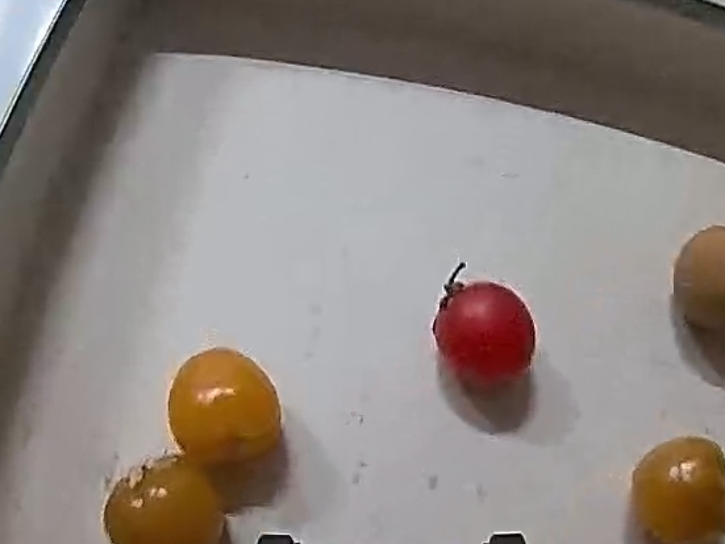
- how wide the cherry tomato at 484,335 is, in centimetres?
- Approximately 2.1 centimetres.
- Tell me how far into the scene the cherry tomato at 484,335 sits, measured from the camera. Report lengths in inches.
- Roughly 6.1 inches.
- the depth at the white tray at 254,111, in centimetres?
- Estimated at 18.4 centimetres.
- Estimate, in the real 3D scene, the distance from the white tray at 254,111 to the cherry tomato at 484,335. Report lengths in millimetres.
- That's roughly 79 millimetres.
